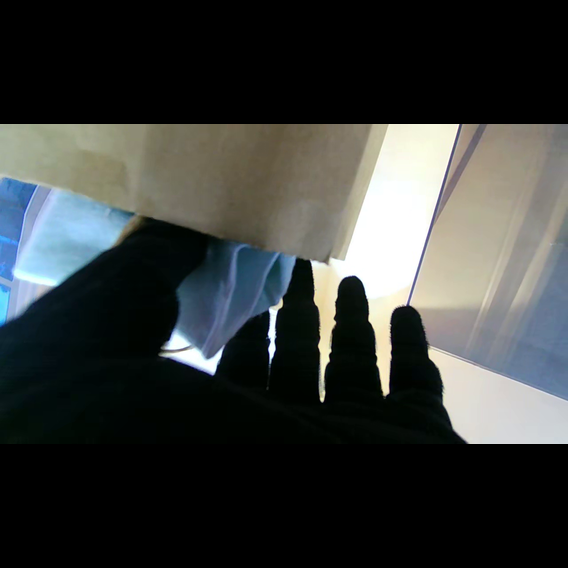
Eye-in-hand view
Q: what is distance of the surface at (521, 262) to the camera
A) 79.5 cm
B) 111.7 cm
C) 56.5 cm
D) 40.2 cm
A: D
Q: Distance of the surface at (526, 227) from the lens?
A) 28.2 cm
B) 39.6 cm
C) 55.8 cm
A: B
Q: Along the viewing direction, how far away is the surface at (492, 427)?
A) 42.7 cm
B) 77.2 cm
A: A
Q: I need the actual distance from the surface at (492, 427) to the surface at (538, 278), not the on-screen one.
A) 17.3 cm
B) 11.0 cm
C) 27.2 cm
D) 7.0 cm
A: C
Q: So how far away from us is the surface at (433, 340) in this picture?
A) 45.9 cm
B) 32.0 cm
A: A
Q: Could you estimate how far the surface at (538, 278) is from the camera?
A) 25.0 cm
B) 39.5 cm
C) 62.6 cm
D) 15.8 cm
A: B
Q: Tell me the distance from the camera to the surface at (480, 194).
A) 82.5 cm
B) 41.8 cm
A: B
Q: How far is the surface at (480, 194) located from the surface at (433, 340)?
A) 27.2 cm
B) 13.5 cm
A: A
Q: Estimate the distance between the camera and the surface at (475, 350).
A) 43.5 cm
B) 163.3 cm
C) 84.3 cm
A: A
